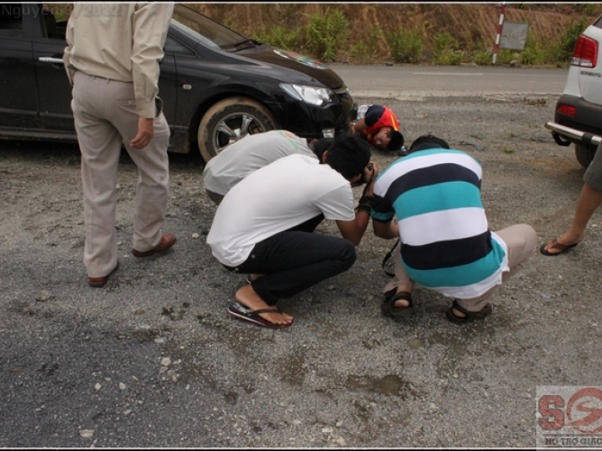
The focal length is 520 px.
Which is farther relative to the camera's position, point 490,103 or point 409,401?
point 490,103

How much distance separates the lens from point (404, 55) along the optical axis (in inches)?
541

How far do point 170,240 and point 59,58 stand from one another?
7.12 ft

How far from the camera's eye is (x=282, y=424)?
2.18 meters

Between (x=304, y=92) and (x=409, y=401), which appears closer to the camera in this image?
(x=409, y=401)

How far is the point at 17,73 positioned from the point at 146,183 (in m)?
2.27

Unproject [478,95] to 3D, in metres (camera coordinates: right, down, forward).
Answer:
(2.94, -2.16, 8.56)

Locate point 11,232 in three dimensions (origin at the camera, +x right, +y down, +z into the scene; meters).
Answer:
(-2.03, 0.05, 3.63)

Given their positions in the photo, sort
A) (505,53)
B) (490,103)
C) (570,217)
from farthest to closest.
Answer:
(505,53) > (490,103) > (570,217)

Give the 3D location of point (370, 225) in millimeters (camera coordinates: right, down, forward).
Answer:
(538, 0, 3971)

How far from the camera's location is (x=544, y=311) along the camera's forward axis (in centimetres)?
297

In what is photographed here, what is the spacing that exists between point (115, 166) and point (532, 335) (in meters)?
2.51

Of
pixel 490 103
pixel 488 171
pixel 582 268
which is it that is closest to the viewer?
pixel 582 268

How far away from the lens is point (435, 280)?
103 inches

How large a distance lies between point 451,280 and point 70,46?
92.8 inches

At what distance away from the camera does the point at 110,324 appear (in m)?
2.75

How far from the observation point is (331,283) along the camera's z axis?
3.22 meters

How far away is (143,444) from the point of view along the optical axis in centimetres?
207

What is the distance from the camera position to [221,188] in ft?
10.9

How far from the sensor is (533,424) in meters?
2.22

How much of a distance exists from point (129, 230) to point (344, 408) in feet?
7.17

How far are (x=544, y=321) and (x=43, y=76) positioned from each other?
435cm

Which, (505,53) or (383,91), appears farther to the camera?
(505,53)
